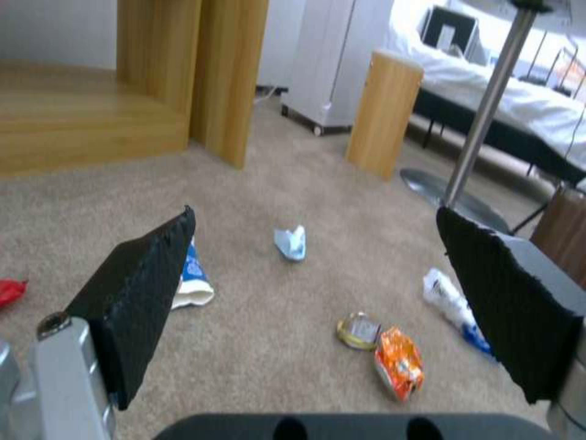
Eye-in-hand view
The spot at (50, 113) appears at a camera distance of 64 cm.
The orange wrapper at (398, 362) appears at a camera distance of 50 cm.
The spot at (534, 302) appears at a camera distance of 8 cm.
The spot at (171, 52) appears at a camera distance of 89 cm.
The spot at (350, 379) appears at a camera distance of 49 cm.
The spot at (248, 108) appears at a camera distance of 90 cm.
